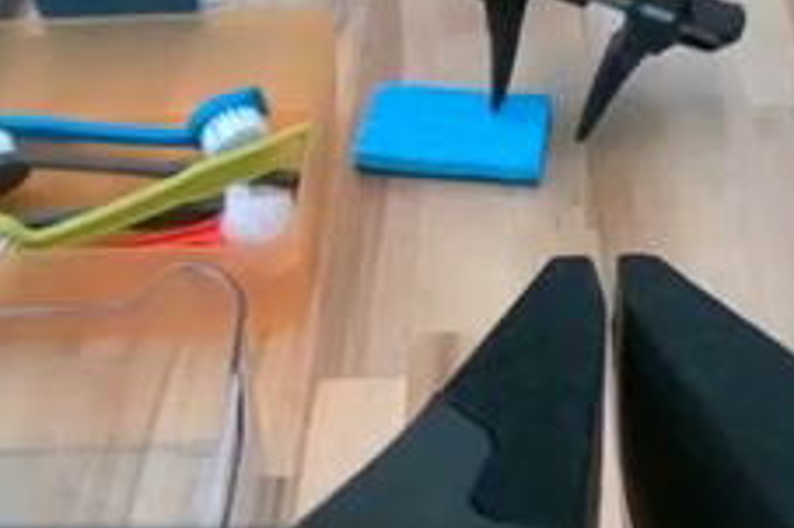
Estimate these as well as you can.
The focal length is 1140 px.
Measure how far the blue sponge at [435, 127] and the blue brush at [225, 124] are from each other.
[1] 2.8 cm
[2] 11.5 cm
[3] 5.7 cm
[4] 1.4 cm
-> [2] 11.5 cm
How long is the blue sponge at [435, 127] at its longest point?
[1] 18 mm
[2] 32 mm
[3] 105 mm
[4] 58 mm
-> [3] 105 mm
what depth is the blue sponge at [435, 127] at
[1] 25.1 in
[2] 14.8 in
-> [1] 25.1 in
